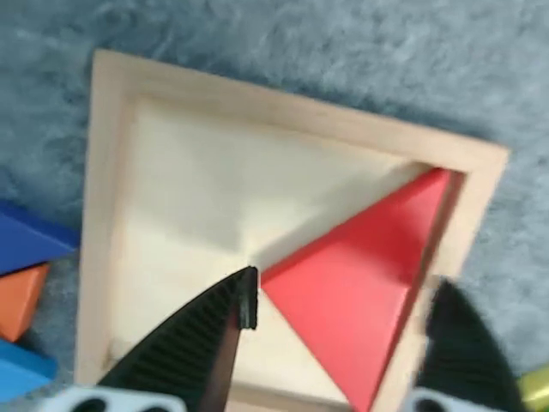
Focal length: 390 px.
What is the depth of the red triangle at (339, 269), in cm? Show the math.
Real span ≈ 3.9 cm
Edge pixels: (294, 254), (408, 293)
Span in the image = √((408 - 294)² + (293 - 254)²) = 120 px
Depth = focal length · real span / span in the image = 390 · 3.9 / 120 = 12.7 cm
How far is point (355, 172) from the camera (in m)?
0.121
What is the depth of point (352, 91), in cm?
11.7
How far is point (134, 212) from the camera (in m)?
0.129
